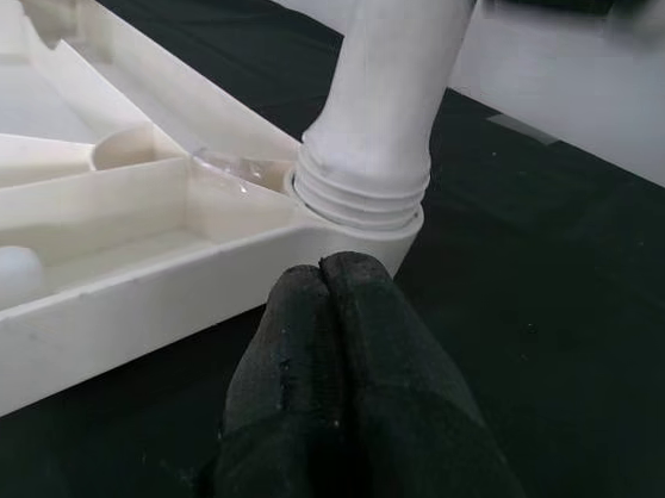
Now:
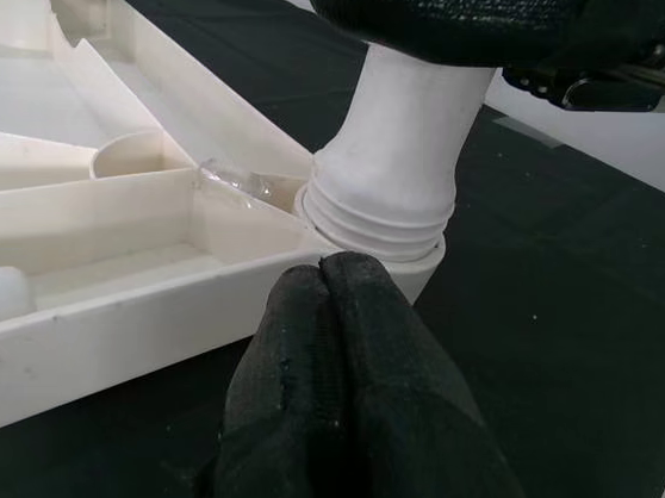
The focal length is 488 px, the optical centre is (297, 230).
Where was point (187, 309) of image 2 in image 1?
[195, 282]
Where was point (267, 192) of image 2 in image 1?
[258, 175]
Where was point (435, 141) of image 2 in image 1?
[408, 116]
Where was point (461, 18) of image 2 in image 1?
moved
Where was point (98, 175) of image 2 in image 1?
[98, 168]
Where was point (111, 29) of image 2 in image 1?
[85, 30]
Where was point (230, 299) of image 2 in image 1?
[233, 272]
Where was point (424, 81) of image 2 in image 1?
[395, 62]
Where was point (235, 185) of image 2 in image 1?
[227, 170]
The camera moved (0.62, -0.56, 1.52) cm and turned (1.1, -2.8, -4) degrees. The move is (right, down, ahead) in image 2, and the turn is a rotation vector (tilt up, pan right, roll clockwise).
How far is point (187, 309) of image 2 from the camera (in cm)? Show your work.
In image 1: (195, 282)
Lens distortion: small
With the camera's turn undone = (195, 282) rotated by (-1.1, 2.8, 4) degrees = (216, 285)
Parallax in x = 216 - 187 = 29 px
Pixels from centre = 216 - 297 = -81 px
Depth = (focal length * move right - pixels from centre * move ahead) / parallax = (488 * 0.62 - (-81) * 1.52) / 29 = (302.56 - (-123.12)) / 29 = 425.68 / 29 = 14.7 cm
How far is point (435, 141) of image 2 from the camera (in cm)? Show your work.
In image 1: (408, 116)
Lens distortion: small
With the camera's turn undone = (408, 116) rotated by (-1.1, 2.8, 4) degrees = (440, 133)
Parallax in y = 133 - 141 = -8 px, too small to triangulate
Estimated depth: about 15.5 cm
